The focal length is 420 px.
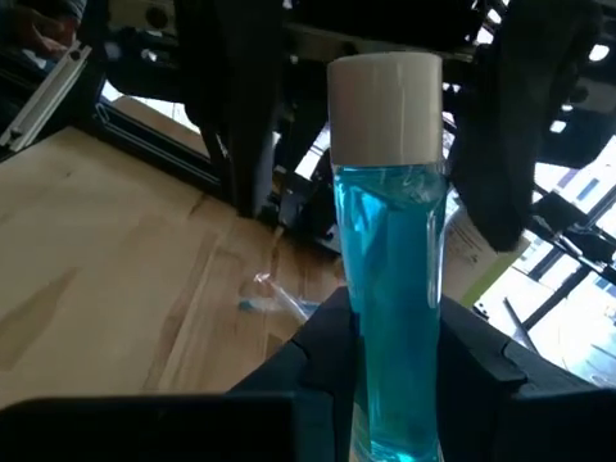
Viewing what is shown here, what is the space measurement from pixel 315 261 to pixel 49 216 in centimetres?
33.8

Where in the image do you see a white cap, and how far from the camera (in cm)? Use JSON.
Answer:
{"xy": [385, 104], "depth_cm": 7.9}

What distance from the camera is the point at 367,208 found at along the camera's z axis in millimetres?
84

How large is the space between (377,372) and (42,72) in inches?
26.14

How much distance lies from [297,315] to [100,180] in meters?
0.28

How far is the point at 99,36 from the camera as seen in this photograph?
5.55 inches

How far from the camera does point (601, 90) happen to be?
133 millimetres

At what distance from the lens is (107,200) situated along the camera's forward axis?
0.50m

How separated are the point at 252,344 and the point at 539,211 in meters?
2.53

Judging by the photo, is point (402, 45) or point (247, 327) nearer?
point (402, 45)

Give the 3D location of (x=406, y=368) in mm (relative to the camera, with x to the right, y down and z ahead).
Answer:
(20, 29, 84)

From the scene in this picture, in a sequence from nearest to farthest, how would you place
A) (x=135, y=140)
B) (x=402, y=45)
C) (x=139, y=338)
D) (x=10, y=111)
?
(x=402, y=45)
(x=139, y=338)
(x=10, y=111)
(x=135, y=140)

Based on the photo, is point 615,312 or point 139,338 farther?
point 615,312

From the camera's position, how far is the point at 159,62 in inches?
5.59

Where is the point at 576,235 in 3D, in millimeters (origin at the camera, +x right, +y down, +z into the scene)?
(1799, 31, 2593)

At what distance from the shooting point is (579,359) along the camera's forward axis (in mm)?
3129

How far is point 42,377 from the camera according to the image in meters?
0.31

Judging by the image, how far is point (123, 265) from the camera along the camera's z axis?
436 millimetres
